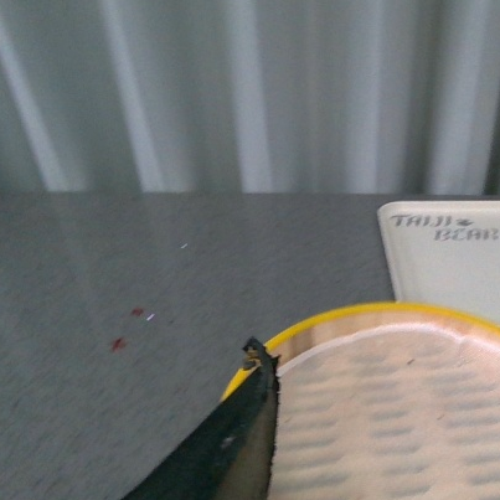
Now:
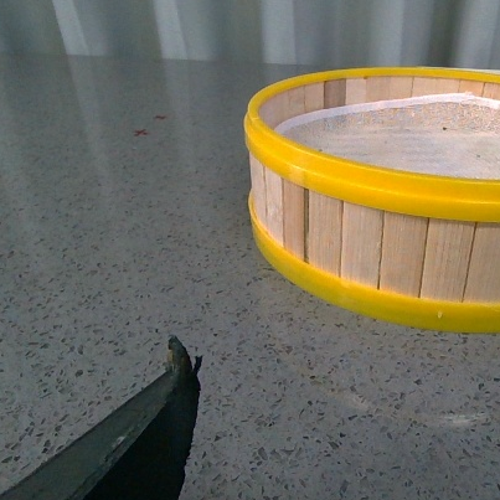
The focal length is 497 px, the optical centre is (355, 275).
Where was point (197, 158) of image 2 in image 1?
[173, 390]
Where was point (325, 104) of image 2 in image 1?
[293, 353]
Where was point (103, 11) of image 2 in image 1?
[82, 152]
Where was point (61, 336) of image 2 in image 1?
out of view
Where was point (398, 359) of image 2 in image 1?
out of view
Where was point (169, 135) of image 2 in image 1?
[145, 349]
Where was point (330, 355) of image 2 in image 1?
out of view
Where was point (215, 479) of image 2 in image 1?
out of view
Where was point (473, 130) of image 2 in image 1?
[438, 363]
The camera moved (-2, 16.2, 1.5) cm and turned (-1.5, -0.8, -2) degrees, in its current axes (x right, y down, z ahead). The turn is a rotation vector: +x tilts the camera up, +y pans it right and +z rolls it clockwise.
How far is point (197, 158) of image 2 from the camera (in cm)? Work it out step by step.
Same point in image 1: (173, 390)
Lens distortion: small
With the camera's turn undone = (173, 390) rotated by (1.5, 0.8, 2) degrees = (178, 370)
Disparity in y = 370 − 158 = 212 px
Pixels from centre = 370 − 275 = 95 px
Depth = (focal length × move down − pixels from centre × move ahead) / disparity = (497 × 16.2 − 95 × 1.5) / 212 = (8051.4 − 142.5) / 212 = 7908.9 / 212 = 37.3 cm
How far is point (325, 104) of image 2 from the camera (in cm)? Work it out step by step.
Same point in image 1: (293, 353)
Lens distortion: small
With the camera's turn undone = (293, 353) rotated by (1.5, 0.8, 2) degrees = (298, 338)
Disparity in y = 338 − 104 = 234 px
Pixels from centre = 338 − 275 = 63 px
Depth = (focal length × move down − pixels from centre × move ahead) / disparity = (497 × 16.2 − 63 × 1.5) / 234 = (8051.4 − 94.5) / 234 = 7956.9 / 234 = 34.0 cm
